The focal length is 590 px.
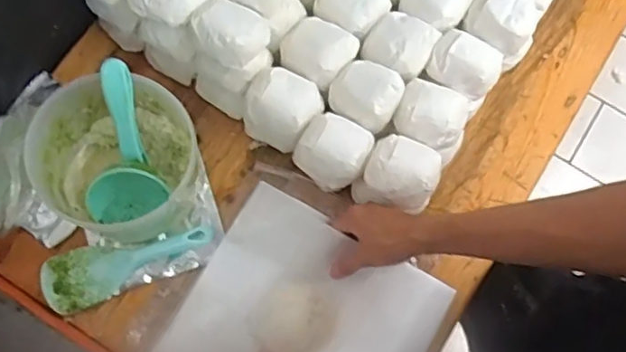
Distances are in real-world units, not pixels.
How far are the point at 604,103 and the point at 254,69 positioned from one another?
1.12 meters

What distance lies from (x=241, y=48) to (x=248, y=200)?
0.17 metres

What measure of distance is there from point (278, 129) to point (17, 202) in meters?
0.30

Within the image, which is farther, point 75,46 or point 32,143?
point 75,46

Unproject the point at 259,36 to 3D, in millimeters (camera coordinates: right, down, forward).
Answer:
(-59, -155, 668)

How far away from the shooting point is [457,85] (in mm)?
690

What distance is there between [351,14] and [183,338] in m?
0.42

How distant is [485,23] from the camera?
0.70 meters

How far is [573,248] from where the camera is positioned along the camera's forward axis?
0.48 meters

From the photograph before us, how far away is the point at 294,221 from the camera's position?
0.70m

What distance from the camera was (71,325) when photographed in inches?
26.85

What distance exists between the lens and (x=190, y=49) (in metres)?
0.69

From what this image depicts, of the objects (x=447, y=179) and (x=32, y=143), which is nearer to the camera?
(x=32, y=143)

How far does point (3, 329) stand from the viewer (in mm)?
633

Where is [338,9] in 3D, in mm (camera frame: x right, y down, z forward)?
(30, -195, 702)

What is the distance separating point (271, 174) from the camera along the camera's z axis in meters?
0.72

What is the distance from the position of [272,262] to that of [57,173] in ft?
0.85

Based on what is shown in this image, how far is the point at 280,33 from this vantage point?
2.311 feet

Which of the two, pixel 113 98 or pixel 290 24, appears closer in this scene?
pixel 113 98

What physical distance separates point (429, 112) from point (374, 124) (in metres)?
0.06

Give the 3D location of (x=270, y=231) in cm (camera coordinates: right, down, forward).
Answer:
(-5.0, 6.5, 69.8)
